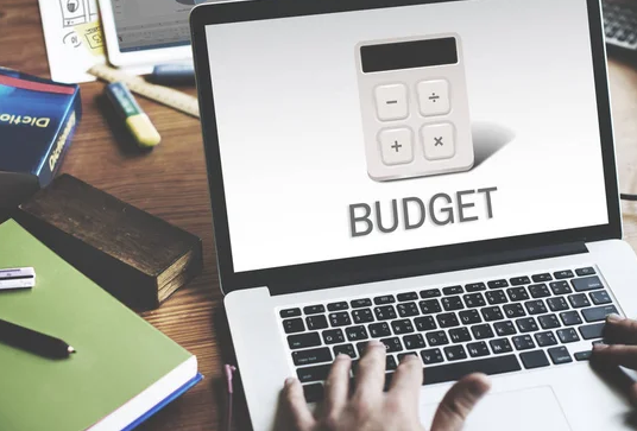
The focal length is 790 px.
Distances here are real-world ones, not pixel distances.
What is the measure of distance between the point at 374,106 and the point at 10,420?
45 centimetres

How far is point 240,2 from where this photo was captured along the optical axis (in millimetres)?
789

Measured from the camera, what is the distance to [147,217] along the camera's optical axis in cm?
84

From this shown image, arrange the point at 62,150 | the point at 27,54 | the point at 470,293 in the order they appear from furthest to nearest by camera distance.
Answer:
the point at 27,54 → the point at 62,150 → the point at 470,293

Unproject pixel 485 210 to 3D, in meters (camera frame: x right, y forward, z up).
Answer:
(0.17, 0.82, 0.00)

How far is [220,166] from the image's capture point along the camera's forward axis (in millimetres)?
779

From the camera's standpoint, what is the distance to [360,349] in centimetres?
72

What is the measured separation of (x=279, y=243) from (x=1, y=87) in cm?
45

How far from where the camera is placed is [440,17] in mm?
827

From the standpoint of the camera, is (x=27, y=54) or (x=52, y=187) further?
(x=27, y=54)

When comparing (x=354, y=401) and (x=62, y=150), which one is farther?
(x=62, y=150)

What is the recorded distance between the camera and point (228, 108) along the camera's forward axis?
2.58ft

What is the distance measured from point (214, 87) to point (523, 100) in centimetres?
33

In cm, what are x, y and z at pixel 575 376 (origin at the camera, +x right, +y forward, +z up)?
(23, 71, -15)

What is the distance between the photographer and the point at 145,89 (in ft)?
3.55

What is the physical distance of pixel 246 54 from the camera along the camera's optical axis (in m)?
0.79

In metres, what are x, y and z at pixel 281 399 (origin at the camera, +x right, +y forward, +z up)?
(-0.03, 0.68, -0.16)

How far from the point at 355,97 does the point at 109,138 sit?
1.21ft

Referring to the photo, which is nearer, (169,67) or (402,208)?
(402,208)

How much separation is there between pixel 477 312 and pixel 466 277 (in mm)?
51

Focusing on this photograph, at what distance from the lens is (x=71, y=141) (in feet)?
3.29

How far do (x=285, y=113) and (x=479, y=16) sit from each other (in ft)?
0.76

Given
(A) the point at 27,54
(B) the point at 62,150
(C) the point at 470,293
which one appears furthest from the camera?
(A) the point at 27,54
